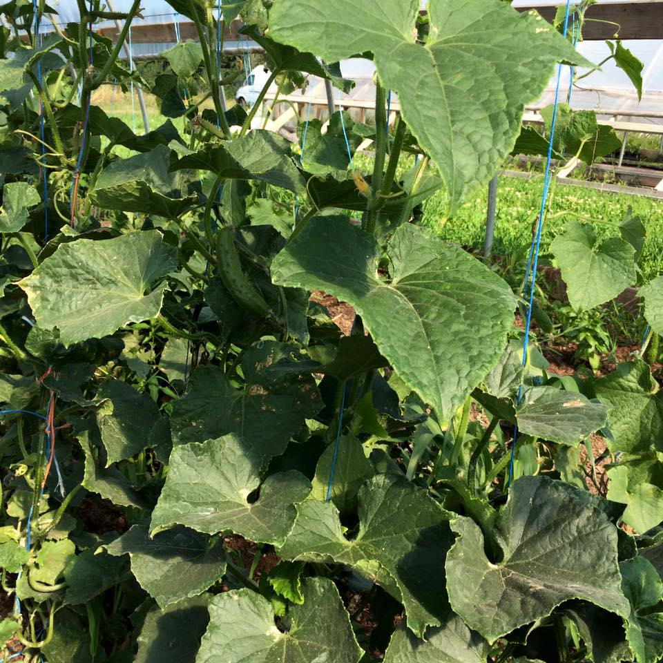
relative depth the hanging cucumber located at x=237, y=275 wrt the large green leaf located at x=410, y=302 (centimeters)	18
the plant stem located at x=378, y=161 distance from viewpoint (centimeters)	95
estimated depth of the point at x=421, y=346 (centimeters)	86
